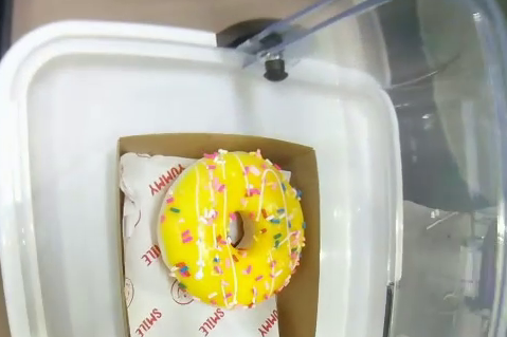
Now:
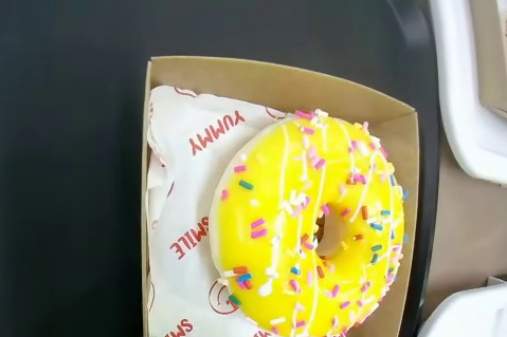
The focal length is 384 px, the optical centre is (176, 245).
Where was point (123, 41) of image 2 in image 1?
out of view
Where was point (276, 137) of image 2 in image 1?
moved
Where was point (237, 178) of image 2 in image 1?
moved
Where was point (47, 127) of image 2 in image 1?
out of view
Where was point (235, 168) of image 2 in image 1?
moved
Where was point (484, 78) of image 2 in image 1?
out of view
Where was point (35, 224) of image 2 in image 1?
out of view
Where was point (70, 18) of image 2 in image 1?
out of view
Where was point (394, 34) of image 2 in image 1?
out of view
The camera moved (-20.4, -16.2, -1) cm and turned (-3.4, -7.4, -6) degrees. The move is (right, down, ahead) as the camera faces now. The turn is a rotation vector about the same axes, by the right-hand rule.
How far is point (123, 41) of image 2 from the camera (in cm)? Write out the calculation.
In image 1: out of view, so can't triangulate
Estimated depth ≈ 13.3 cm
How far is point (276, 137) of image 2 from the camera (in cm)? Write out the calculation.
In image 1: it moved, so can't triangulate
Estimated depth ≈ 12.4 cm
